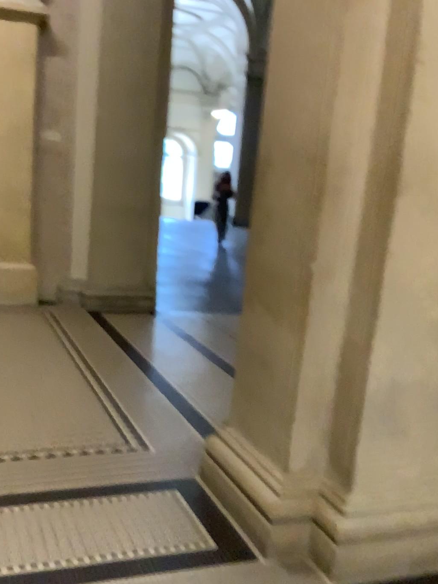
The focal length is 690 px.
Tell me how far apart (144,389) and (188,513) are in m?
1.62

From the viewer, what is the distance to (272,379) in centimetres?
271

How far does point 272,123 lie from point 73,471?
1.75m

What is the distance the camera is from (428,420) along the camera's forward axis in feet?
8.39

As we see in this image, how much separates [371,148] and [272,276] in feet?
2.01

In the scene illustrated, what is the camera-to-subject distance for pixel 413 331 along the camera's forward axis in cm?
245

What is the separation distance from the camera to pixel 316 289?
97.7 inches

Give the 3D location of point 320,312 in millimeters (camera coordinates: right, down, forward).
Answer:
(365, 73, 2499)

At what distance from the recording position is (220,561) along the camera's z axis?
97.1 inches

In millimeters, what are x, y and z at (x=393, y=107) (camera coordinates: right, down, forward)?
(582, -614, 2355)

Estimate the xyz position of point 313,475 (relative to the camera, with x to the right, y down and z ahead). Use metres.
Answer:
(0.36, 0.70, 2.62)

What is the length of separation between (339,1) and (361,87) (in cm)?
28

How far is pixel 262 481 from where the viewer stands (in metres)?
2.64

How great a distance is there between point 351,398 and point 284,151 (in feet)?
3.17

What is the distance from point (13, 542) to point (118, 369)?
2284 millimetres

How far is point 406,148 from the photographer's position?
7.53 feet

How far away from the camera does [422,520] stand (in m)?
2.56

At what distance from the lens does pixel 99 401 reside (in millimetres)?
4074
